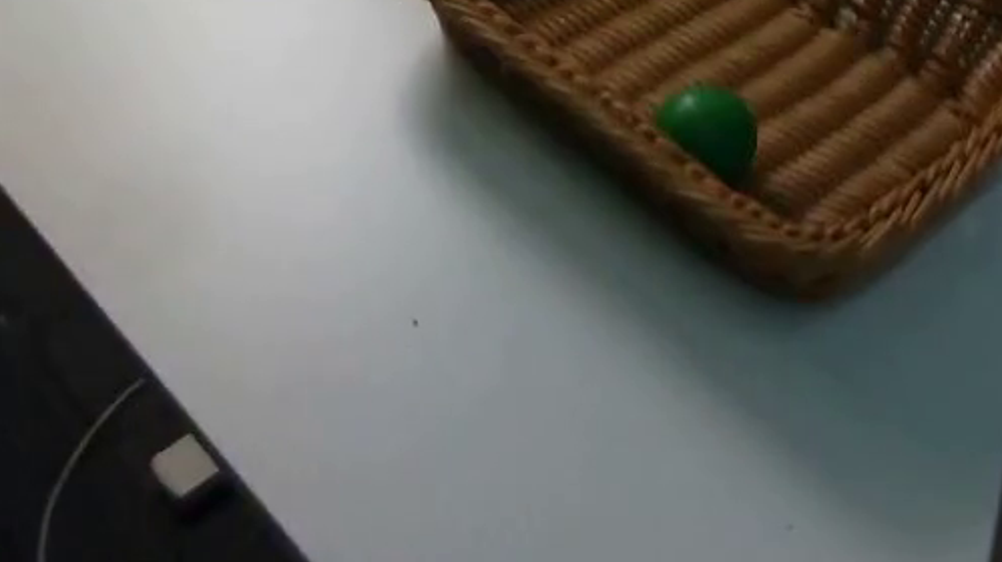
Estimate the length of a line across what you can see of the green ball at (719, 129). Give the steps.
Actual span ≈ 4.1 cm
Edges: (677, 94), (753, 157)
Span in pixels = sqrt((753 - 677)^2 + (157 - 94)^2) = 99 px
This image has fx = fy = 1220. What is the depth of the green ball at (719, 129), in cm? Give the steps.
Depth = focal length * actual span / span in pixels = 1220 * 4.1 / 99 = 50.5 cm
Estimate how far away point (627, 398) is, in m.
0.451
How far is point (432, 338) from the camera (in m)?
0.467
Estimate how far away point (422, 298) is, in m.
0.479
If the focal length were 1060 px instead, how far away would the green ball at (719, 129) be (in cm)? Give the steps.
Depth = focal length * actual span / span in pixels = 1060 * 4.1 / 99 = 43.9 cm
